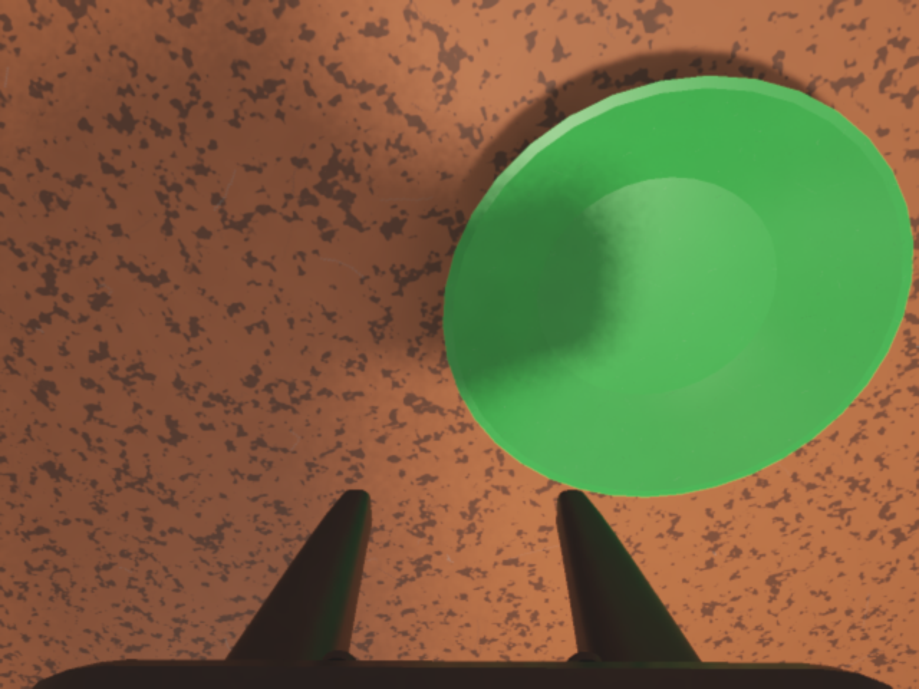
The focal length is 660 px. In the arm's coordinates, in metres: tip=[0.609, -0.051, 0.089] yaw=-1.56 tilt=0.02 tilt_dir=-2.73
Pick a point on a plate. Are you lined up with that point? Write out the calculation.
Plate: pixel (678, 286)
Going straight down, the gripper lands at: (462, 342)
Error right in the picture: about 0.073 m
Error up in the picture: about 0.011 m
Picture right, in the arm's axes = (cos(yaw), sin(yaw)) = (cos(-1.56), sin(-1.56)) = (0.011, -1.000)
Picture up, in the arm's axes = (-sin(yaw), cos(yaw)) = (1.000, 0.011)
Move = error right * picture right + error up * picture up = 0.073 * (0.011, -1.000) + 0.011 * (1.000, 0.011) = (0.012, -0.073) m
Goal = tip + move = (0.609, -0.051) + (0.012, -0.073) = (0.621, -0.124) m
Length of the move = sqrt(0.012^2 + (-0.073)^2) = 0.074 m
Lined up (within 0.02 m)? 0.074 >= 0.02, so no
